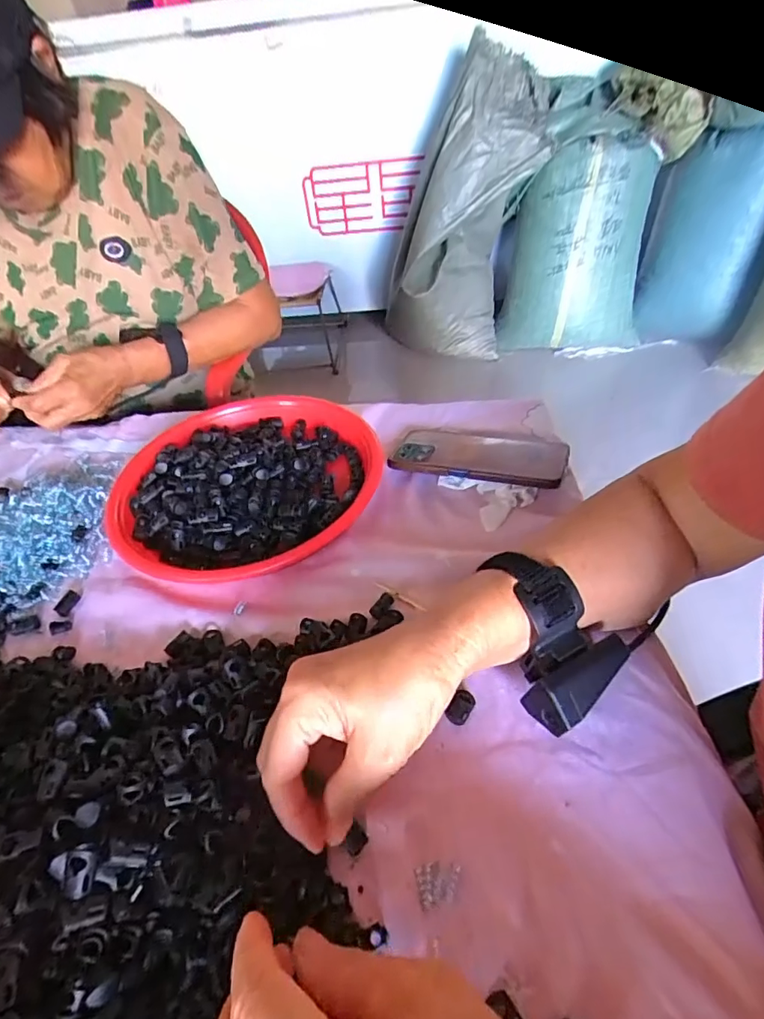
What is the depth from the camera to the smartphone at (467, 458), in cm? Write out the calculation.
Edge pixels: (396, 445), (567, 466)
Real size across the view ≈ 16.9 cm
Size in pixels = √((567 − 396)² + (466 − 445)²) = 172 px
Focal length ≈ 490 px
Depth = focal length × real size / size in pixels = 490 × 16.9 / 172 = 48.1 cm
